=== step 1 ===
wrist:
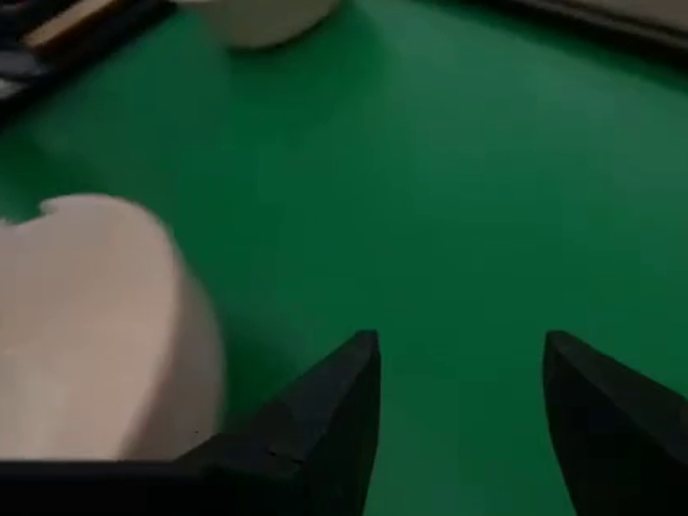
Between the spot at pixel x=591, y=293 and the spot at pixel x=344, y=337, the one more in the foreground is the spot at pixel x=591, y=293.
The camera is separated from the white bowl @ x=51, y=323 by 26.2 cm.
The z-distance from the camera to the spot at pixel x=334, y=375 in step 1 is 8.3 cm.
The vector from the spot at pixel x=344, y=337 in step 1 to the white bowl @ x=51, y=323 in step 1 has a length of 13.6 cm.
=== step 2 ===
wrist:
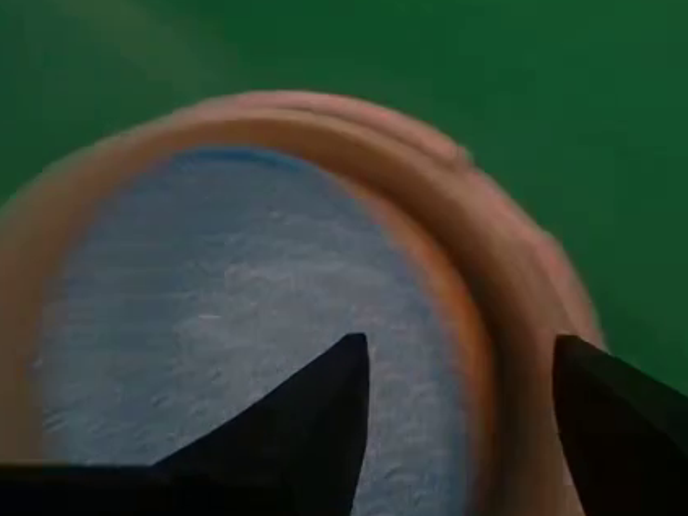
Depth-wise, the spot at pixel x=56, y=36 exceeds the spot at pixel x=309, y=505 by 25.9 cm.
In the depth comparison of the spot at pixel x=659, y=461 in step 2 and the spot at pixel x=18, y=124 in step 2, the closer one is the spot at pixel x=659, y=461 in step 2.
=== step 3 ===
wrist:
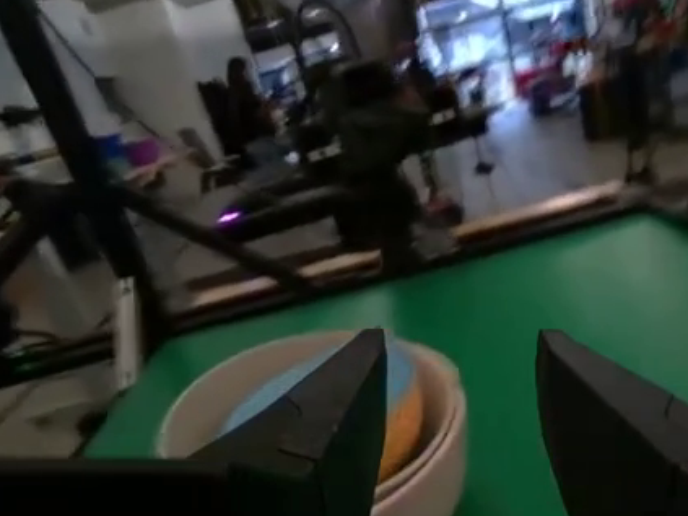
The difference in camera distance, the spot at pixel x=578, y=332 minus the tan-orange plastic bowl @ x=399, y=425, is 20.9 cm.
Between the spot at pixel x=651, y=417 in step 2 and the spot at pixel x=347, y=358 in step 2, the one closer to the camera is the spot at pixel x=651, y=417 in step 2.
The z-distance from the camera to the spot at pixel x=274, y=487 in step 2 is 5.4 cm.
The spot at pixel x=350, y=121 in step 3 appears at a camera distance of 52.7 cm.
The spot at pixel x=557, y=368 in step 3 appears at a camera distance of 8.8 cm.
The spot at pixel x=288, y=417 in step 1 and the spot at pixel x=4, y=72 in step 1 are 61.4 cm apart.
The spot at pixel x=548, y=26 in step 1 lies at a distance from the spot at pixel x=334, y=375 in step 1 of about 37.3 cm.
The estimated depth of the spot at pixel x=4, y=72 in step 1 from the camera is 55.4 cm.
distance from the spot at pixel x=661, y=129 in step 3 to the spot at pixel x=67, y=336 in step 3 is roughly 424.5 cm
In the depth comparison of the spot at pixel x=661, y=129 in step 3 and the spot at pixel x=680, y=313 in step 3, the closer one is the spot at pixel x=680, y=313 in step 3.
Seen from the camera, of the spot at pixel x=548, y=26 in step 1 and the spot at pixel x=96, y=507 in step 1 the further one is the spot at pixel x=548, y=26 in step 1.
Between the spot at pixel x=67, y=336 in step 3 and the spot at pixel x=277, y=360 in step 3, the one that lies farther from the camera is the spot at pixel x=67, y=336 in step 3.
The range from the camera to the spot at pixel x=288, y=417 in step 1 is 6.9 cm.
